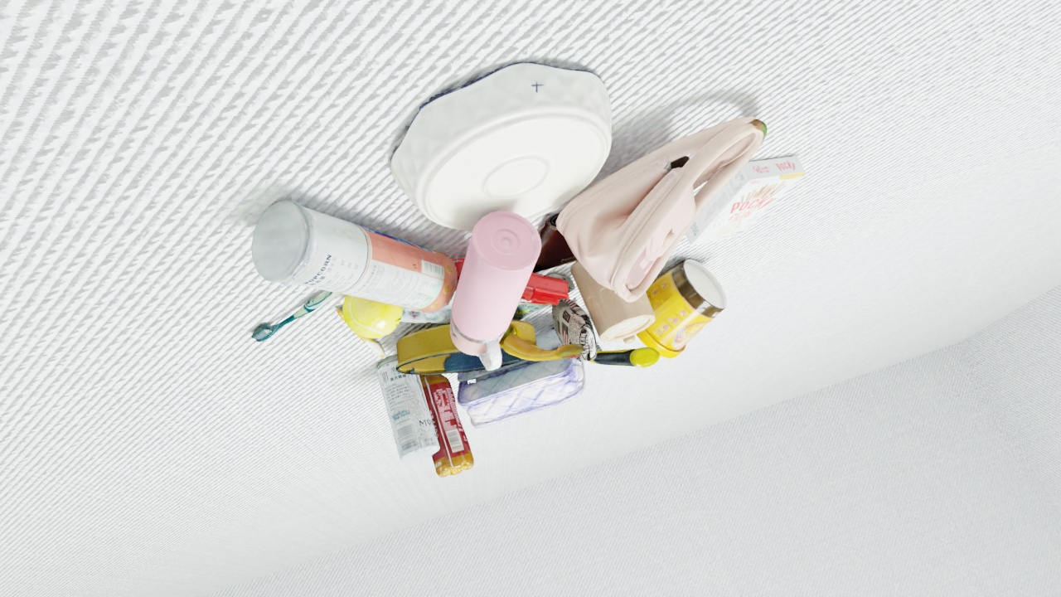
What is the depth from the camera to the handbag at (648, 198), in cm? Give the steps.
Opposite edges: (746, 117), (608, 290)
True span across the line of sight ≈ 23.1 cm
Apparent span = sqrt((746 - 608)^2 + (290 - 117)^2) = 221 px
Focal length ≈ 760 px
Depth = focal length * true span / apparent span = 760 * 23.1 / 221 = 79.4 cm
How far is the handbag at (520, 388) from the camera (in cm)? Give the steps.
Opposite edges: (457, 401), (585, 377)
True span across the line of sight ≈ 19.8 cm
Apparent span = sqrt((585 - 457)^2 + (401 - 377)^2) = 130 px
Depth = focal length * true span / apparent span = 760 * 19.8 / 130 = 115.8 cm
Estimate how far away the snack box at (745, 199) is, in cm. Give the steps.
Opposite edges: (699, 243), (788, 155)
True span across the line of sight ≈ 15.8 cm
Apparent span = sqrt((788 - 699)^2 + (243 - 155)^2) = 125 px
Depth = focal length * true span / apparent span = 760 * 15.8 / 125 = 96.1 cm
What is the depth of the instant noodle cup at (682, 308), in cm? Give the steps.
Opposite edges: (711, 272), (642, 342)
True span across the line of sight ≈ 14.6 cm
Apparent span = sqrt((711 - 642)^2 + (342 - 272)^2) = 98 px
Depth = focal length * true span / apparent span = 760 * 14.6 / 98 = 113.2 cm
